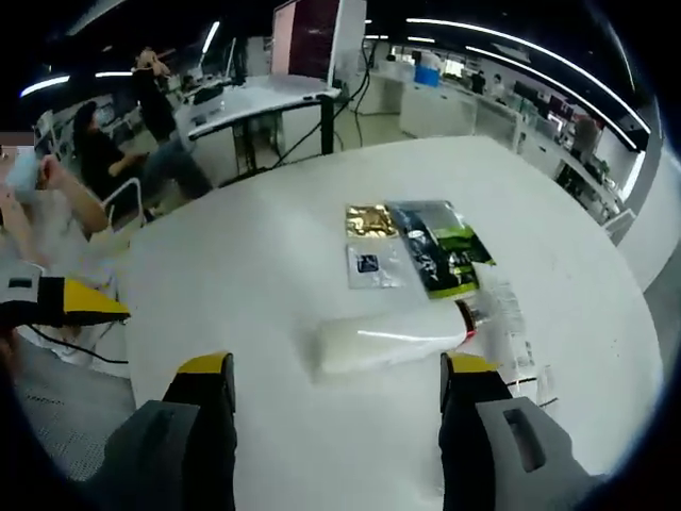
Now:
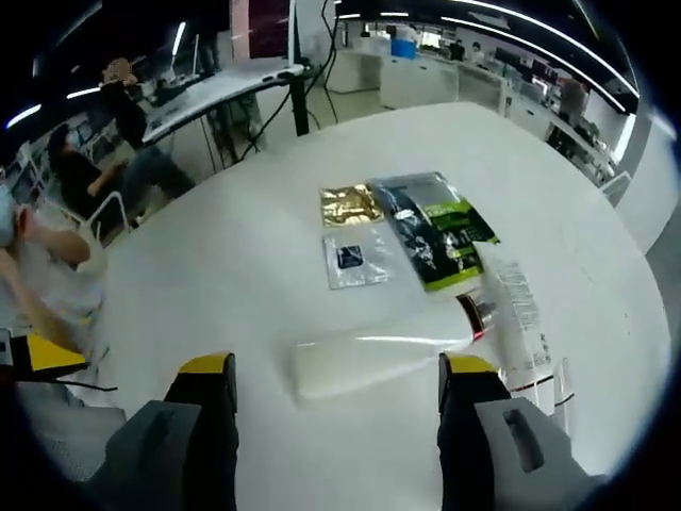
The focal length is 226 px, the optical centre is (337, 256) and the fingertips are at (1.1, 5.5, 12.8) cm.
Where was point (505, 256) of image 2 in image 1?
[499, 276]
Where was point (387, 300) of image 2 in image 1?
[396, 302]
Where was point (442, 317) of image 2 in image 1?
[442, 316]
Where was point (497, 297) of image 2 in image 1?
[489, 308]
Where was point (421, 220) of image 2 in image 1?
[430, 240]
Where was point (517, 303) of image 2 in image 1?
[507, 315]
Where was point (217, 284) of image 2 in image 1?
[243, 275]
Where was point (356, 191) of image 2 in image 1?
[376, 210]
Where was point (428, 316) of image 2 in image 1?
[431, 314]
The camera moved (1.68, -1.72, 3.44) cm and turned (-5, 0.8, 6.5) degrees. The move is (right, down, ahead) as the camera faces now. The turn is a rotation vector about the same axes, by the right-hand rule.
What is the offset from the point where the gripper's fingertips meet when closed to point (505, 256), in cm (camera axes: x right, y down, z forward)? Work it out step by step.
In image 1: (499, 276)
Lens distortion: large, but it has little effect on this depth
Corrected for the turn = (499, 276) rotated by (5, -0.8, -6.5) degrees = (494, 238)
Shift in y = 238 − 256 = -18 px
Pixels from centre = 238 − 256 = -18 px
Depth = (focal length × move down − pixels from centre × move ahead) / shift = (226 × (-1.72) − (-18) × 3.44) / (-18) = (-388.72 − (-61.92)) / (-18) = -326.8 / (-18) = 18.2 cm
Right of the camera ≈ 17.0 cm
Down from the camera ≈ -0.1 cm
From the fingertips = (right, down, depth) − fingertips = (17.0, -0.1, 18.2) − (1.1, 5.5, 12.8) = (15.9, -5.6, 5.4) cm
Between the fingers? no
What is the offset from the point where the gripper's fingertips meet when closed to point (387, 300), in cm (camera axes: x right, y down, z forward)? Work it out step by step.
In image 1: (396, 302)
Lens distortion: small
Corrected for the turn = (396, 302) rotated by (5, -0.8, -6.5) degrees = (396, 275)
Shift in y = 275 − 300 = -25 px
Pixels from centre = 275 − 256 = 19 px
Depth = (focal length × move down − pixels from centre × move ahead) / shift = (226 × (-1.72) − 19 × 3.44) / (-25) = (-388.72 − 65.36) / (-25) = -454.08 / (-25) = 18.2 cm
Right of the camera ≈ 4.2 cm
Down from the camera ≈ 3.7 cm
From the fingertips = (right, down, depth) − fingertips = (4.2, 3.7, 18.2) − (1.1, 5.5, 12.8) = (3.1, -1.8, 5.4) cm
Between the fingers? no
